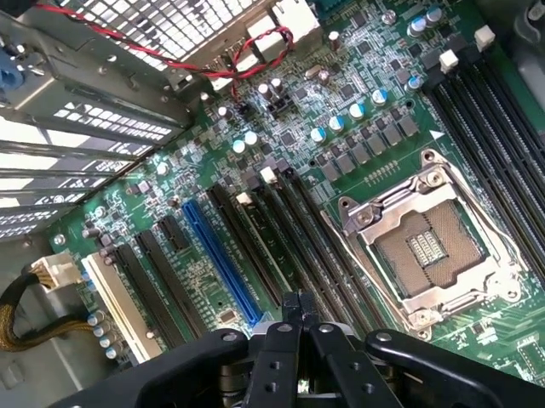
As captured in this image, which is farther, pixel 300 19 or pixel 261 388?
pixel 300 19

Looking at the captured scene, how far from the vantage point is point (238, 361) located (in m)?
0.100

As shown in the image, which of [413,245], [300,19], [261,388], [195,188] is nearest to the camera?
[261,388]

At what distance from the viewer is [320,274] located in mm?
212

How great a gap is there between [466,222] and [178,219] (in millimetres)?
181

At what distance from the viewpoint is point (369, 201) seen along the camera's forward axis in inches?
7.88

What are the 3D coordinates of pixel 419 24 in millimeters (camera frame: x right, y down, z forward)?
(82, -103, 185)

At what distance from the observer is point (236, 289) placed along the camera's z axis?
216 mm

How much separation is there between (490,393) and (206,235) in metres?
0.170

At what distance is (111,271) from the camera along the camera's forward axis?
235 millimetres

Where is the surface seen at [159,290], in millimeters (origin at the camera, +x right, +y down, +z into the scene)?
(-79, 58, 236)

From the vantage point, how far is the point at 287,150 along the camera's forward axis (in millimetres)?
212

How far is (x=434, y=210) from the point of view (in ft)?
0.642

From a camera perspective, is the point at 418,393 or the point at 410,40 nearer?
the point at 418,393

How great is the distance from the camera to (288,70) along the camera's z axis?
208mm

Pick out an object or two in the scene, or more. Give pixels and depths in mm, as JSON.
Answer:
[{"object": "motherboard", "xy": [358, 120], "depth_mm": 202}, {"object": "bare CPU socket", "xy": [423, 250], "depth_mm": 201}]

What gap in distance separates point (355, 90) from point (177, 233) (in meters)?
0.145

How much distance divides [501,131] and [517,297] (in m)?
0.096
